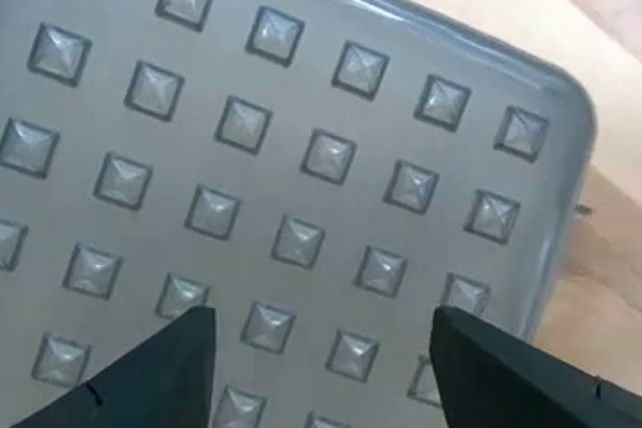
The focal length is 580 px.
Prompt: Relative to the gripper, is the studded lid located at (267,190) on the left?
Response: yes

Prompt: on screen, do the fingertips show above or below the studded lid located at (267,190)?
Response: below

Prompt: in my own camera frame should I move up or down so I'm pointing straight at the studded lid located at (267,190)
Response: up

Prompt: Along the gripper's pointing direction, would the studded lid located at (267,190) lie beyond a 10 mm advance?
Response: yes

